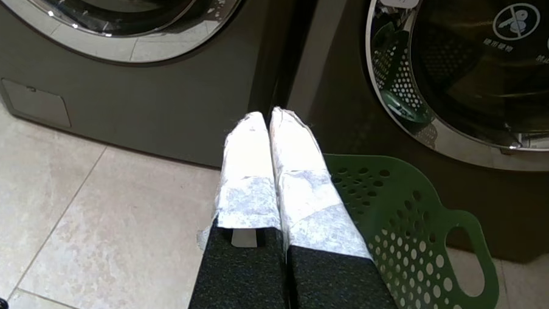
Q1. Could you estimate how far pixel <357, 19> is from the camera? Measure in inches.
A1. 23.1 in

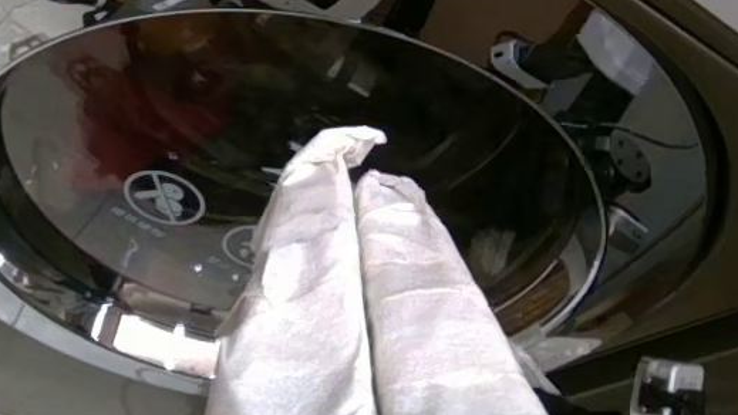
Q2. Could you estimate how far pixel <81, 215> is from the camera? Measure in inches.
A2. 24.9 in

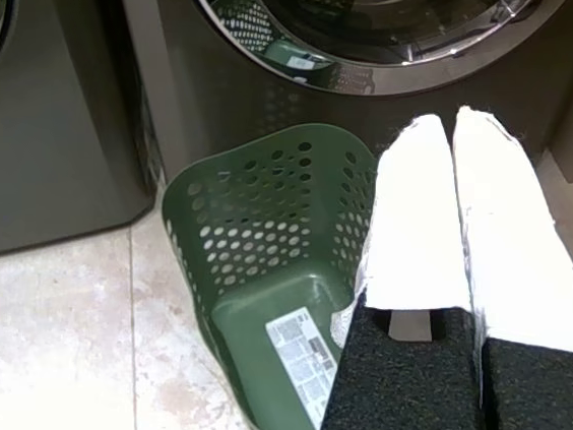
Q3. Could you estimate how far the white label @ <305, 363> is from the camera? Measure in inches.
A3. 39.4 in

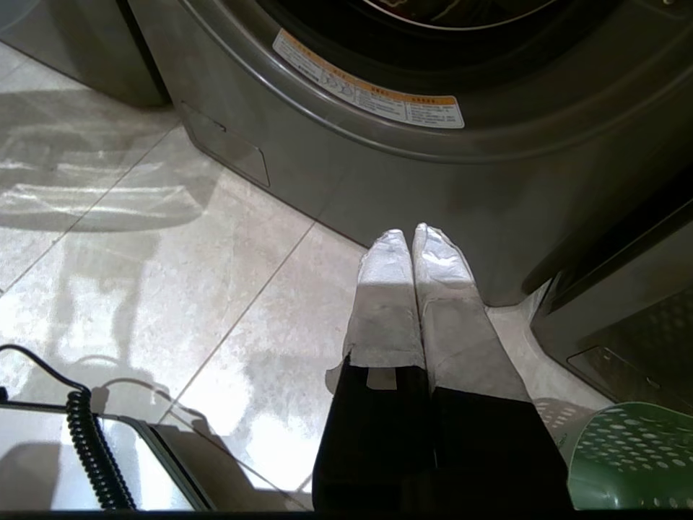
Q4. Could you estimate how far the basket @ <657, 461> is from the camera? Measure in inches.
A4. 22.2 in

